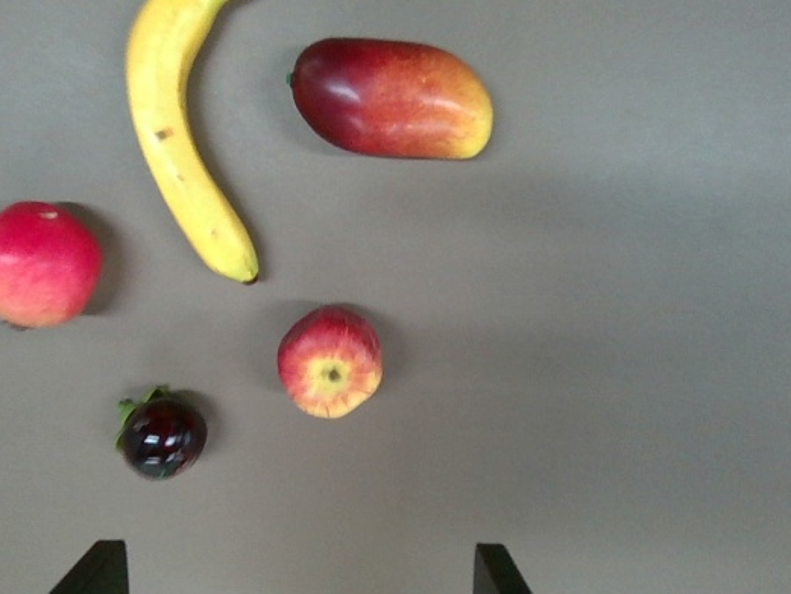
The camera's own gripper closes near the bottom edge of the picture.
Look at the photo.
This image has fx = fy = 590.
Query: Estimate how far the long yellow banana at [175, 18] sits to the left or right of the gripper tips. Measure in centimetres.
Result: Left 8.4 cm
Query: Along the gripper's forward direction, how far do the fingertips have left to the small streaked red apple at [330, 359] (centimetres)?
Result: 21.3 cm
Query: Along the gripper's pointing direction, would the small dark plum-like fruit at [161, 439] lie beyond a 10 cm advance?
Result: Yes
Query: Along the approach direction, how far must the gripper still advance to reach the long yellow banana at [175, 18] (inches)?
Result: 7.8 in
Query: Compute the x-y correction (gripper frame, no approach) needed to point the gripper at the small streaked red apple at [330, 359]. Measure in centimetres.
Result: Right 0.5 cm; up 3.9 cm
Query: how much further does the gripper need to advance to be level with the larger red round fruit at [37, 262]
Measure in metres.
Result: 0.201 m
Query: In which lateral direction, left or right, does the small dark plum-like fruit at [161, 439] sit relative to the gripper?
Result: Left
